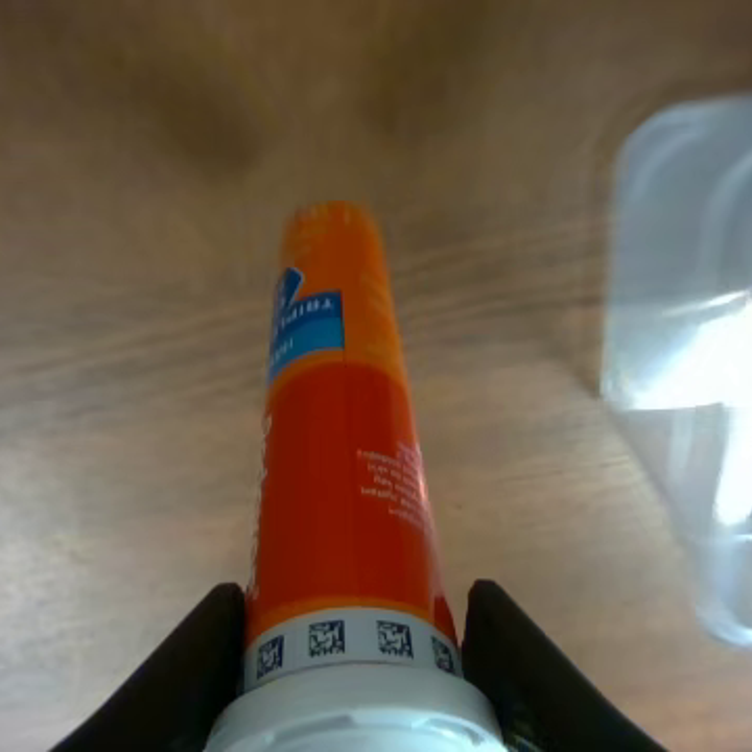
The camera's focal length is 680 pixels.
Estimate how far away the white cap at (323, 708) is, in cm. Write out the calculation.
Real size ≈ 2.8 cm
Edge pixels: (228, 708), (489, 708)
Size in the image = 489 − 228 = 261 px
Depth = focal length × real size / size in the image = 680 × 2.8 / 261 = 7.3 cm
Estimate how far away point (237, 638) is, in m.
0.088
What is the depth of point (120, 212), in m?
0.212
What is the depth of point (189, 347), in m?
0.236
